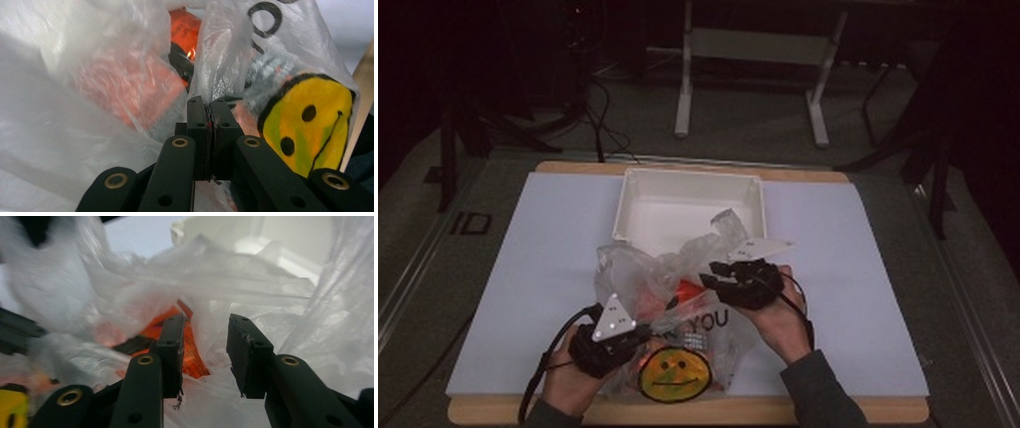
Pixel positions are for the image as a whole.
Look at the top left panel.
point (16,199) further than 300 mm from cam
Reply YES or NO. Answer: NO
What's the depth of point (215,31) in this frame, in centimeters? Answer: About 13.1 cm.
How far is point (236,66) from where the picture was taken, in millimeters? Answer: Depth: 128 mm.
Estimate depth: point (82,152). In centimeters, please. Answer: Roughly 16.9 cm.
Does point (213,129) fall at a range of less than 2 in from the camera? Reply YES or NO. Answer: NO
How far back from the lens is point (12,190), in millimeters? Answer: 157 mm or so.
